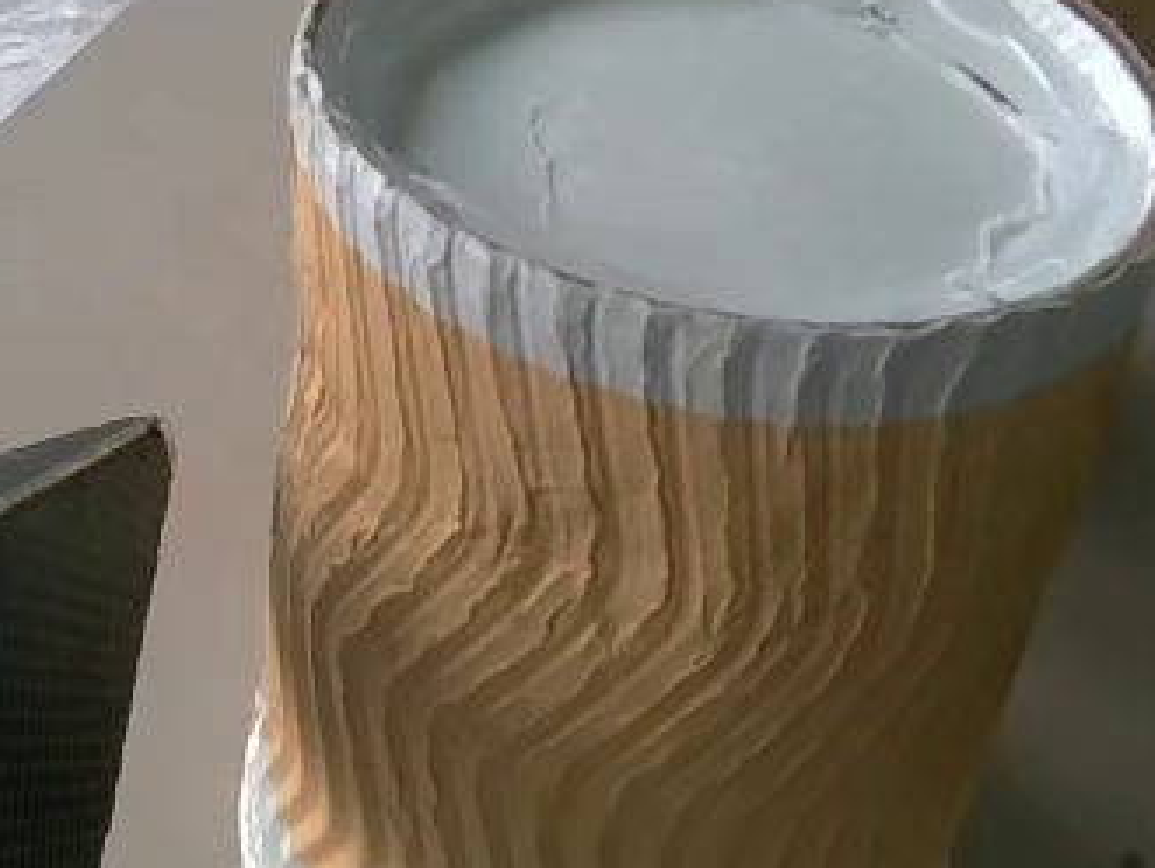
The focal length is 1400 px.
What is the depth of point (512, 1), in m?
0.097
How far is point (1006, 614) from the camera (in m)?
0.087
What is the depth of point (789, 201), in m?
0.080
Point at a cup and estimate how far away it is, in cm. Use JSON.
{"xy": [733, 204], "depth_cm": 7.9}
